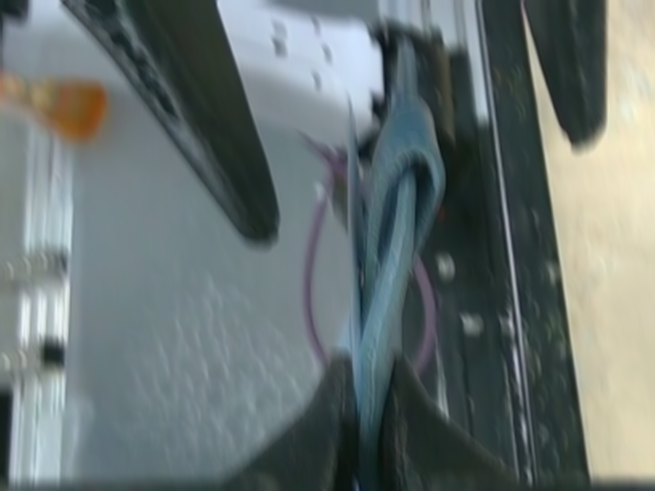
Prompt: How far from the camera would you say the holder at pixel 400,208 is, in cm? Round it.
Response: 11

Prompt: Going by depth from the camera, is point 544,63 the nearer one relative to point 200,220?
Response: Yes

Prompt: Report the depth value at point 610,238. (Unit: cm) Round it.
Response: 44

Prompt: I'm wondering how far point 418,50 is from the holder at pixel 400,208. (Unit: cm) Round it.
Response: 32

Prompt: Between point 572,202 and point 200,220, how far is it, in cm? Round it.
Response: 37

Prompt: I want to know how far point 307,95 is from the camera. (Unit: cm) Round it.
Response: 37

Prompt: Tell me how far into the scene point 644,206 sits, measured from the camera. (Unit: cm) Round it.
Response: 43

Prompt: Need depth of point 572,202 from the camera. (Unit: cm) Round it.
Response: 46

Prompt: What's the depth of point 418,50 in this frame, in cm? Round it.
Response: 41

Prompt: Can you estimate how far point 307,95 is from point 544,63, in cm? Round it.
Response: 27

